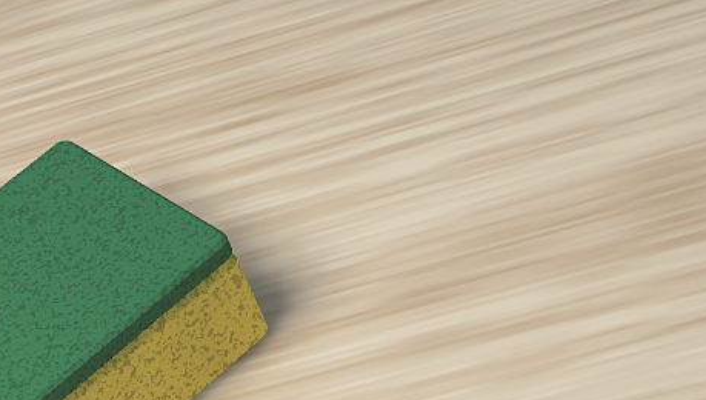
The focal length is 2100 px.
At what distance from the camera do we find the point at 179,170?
54.3 cm

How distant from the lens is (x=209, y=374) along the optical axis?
478mm

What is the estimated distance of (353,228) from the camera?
50.7 cm

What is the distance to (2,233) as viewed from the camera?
49.1 cm

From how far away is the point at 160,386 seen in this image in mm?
469

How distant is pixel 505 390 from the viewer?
45.5 centimetres
